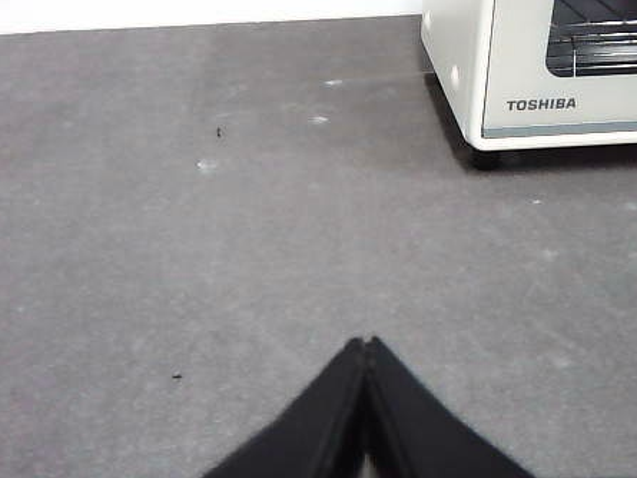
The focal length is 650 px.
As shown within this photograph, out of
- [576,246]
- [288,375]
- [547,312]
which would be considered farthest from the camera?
[576,246]

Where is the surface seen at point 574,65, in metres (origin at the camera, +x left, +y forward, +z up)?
(-0.147, 0.365, 0.100)

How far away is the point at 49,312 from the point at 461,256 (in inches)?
8.23

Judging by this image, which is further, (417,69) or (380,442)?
(417,69)

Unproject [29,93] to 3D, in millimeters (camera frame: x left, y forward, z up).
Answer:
(240, 560, 121)

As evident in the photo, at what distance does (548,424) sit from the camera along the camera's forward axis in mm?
254

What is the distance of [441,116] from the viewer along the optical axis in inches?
19.40

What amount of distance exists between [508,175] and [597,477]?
0.224 metres

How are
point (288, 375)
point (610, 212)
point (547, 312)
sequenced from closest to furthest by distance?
point (288, 375), point (547, 312), point (610, 212)

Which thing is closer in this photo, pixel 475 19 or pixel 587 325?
pixel 587 325

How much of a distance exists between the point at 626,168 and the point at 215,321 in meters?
0.283

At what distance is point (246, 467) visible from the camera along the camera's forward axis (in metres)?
0.084

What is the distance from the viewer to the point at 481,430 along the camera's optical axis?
0.834 ft

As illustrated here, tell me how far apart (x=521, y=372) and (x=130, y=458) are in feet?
0.531

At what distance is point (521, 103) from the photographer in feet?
1.245

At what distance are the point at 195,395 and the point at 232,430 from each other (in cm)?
2.5

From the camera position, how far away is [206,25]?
2.320 feet

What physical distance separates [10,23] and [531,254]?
23.89 inches

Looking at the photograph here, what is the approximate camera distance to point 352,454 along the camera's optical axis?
0.105m

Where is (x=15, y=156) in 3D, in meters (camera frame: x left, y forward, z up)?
(0.208, 0.465, 0.057)

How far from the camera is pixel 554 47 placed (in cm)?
35.8

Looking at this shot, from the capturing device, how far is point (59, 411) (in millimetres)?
276
